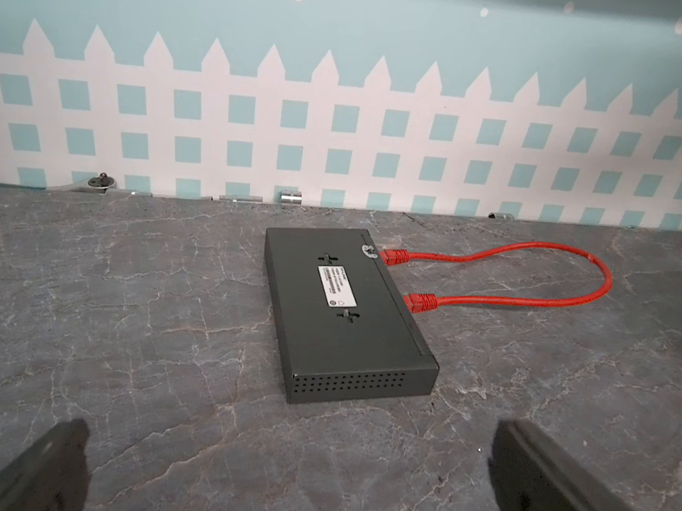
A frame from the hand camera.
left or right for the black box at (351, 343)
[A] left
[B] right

[B] right

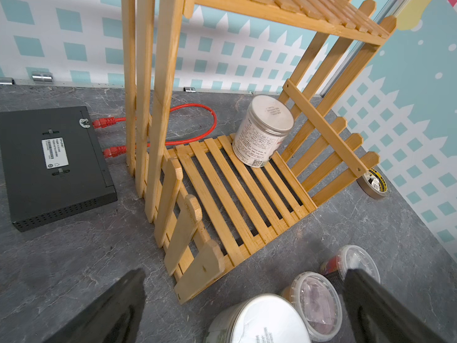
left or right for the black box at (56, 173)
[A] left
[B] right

[A] left

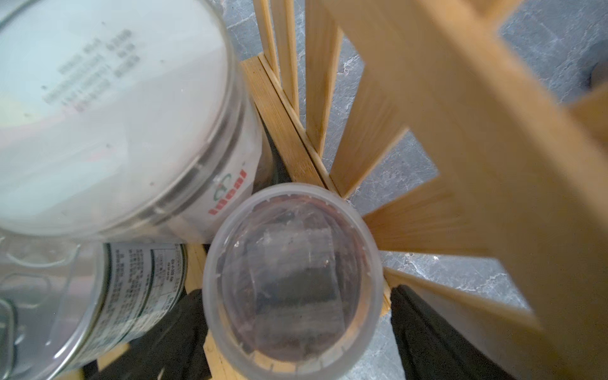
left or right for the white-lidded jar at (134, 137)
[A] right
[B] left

[B] left

